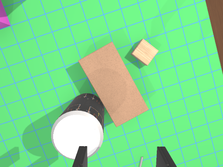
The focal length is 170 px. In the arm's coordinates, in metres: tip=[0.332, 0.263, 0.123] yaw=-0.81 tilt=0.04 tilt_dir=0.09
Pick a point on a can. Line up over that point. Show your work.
Can: pixel (79, 126)
Spot straight below the gripper: (113, 108)
Gap right in the picture ≈ -0.046 m
Gap up in the picture ≈ 0.000 m
Picture right, in the arm's axes = (cos(yaw), sin(yaw)) = (cos(-0.81), sin(-0.81)) = (0.689, -0.724)
Picture up, in the arm's axes = (-sin(yaw), cos(yaw)) = (0.724, 0.689)
Move = gap right × picture right + gap up × picture up = -0.046 × (0.689, -0.724) + 0.000 × (0.724, 0.689) = (-0.032, 0.033) m
Target = tip + move = (0.332, 0.263) + (-0.032, 0.033) = (0.300, 0.296) m
Length of the move = √((-0.032)² + 0.033²) = 0.046 m
Lined up before the move (within 0.02 m)? 0.046 ≥ 0.02, so no
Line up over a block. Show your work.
Block: pixel (144, 52)
Spot straight below the gripper: (113, 108)
Gap right in the picture ≈ 0.054 m
Gap up in the picture ≈ 0.095 m
Picture right, in the arm's axes = (cos(yaw), sin(yaw)) = (cos(-0.81), sin(-0.81)) = (0.689, -0.724)
Picture up, in the arm's axes = (-sin(yaw), cos(yaw)) = (0.724, 0.689)
Move = gap right × picture right + gap up × picture up = 0.054 × (0.689, -0.724) + 0.095 × (0.724, 0.689) = (0.106, 0.026) m
Target = tip + move = (0.332, 0.263) + (0.106, 0.026) = (0.438, 0.289) m
Length of the move = √(0.106² + 0.026²) = 0.109 m
Lined up before the move (within 0.02 m)? 0.109 ≥ 0.02, so no
